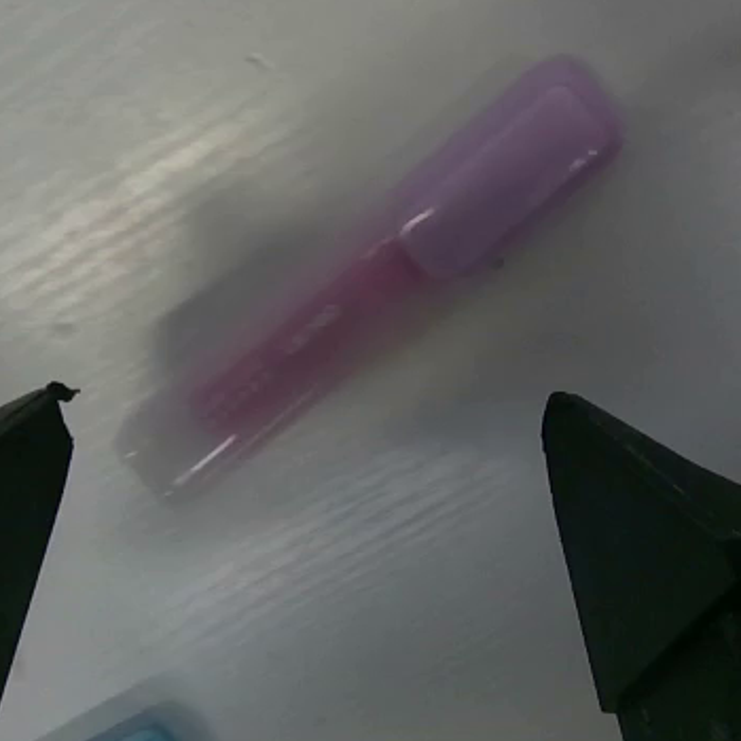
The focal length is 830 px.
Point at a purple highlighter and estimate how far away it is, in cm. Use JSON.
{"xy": [551, 130], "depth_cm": 15.2}
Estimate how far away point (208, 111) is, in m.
0.167
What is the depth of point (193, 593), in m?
0.189
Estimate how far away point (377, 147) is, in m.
0.166
